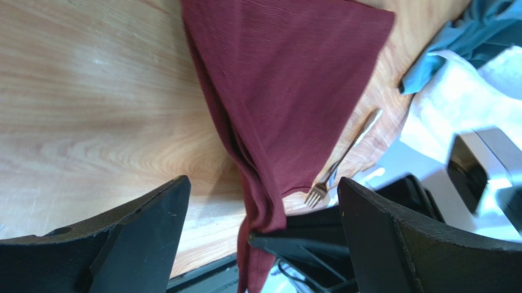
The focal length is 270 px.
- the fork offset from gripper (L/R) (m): right by 0.10
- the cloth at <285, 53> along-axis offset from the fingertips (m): 0.10
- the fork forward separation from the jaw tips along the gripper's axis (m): 0.17
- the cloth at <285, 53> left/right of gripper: right
